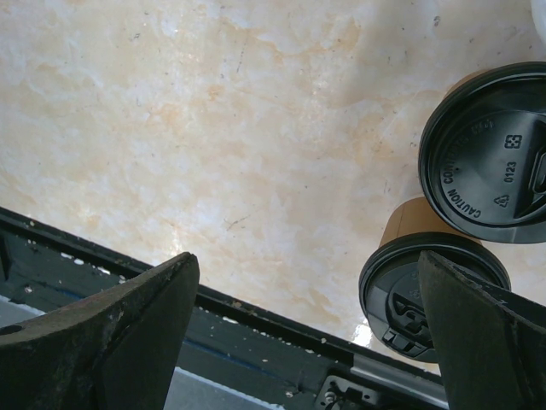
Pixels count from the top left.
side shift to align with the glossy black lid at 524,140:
9 centimeters to the right
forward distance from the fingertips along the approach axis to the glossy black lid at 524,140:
5 centimeters
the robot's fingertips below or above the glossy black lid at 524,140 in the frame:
below
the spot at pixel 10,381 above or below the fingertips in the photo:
below
